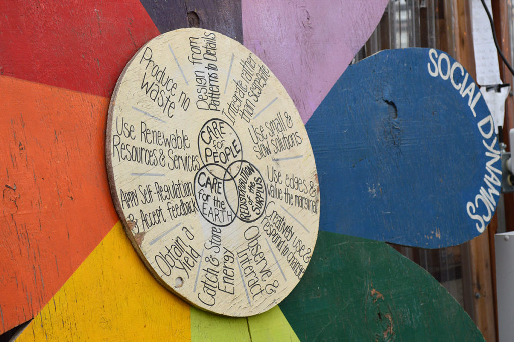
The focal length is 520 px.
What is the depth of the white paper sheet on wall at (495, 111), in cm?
223.0
